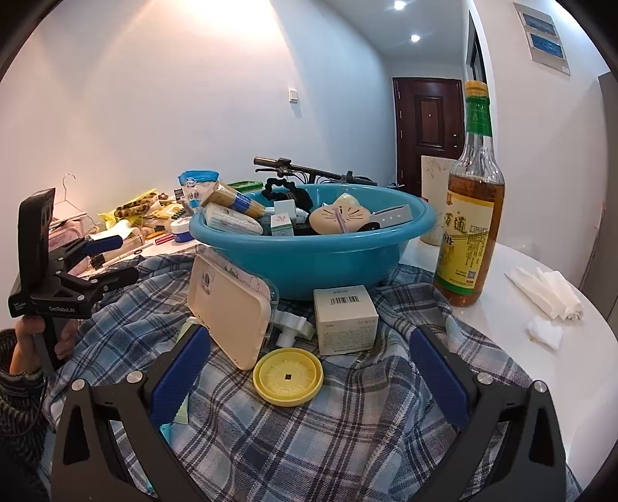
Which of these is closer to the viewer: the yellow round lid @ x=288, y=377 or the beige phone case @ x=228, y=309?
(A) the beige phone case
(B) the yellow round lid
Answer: (B) the yellow round lid
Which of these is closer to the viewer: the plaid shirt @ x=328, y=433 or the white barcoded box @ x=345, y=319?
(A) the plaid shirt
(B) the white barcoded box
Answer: (A) the plaid shirt
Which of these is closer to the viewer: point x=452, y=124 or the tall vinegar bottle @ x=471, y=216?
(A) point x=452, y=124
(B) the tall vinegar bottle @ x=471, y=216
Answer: (B) the tall vinegar bottle @ x=471, y=216
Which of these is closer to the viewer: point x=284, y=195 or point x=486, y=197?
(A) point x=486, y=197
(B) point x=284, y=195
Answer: (A) point x=486, y=197
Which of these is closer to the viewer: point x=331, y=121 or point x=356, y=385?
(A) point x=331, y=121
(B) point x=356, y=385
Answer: (B) point x=356, y=385
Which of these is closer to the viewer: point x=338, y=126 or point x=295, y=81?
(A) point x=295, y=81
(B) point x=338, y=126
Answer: (A) point x=295, y=81
